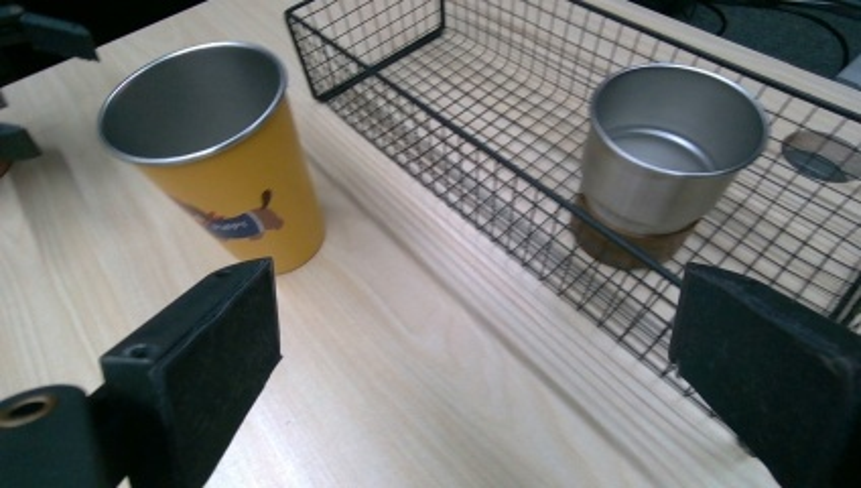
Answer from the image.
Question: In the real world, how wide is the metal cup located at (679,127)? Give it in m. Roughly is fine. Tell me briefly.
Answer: Close to 0.07 m.

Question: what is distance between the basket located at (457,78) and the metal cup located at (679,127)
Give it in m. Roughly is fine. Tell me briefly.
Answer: They're about 0.19 m apart.

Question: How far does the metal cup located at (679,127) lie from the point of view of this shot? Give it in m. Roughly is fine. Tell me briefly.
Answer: I'd estimate 0.25 m.

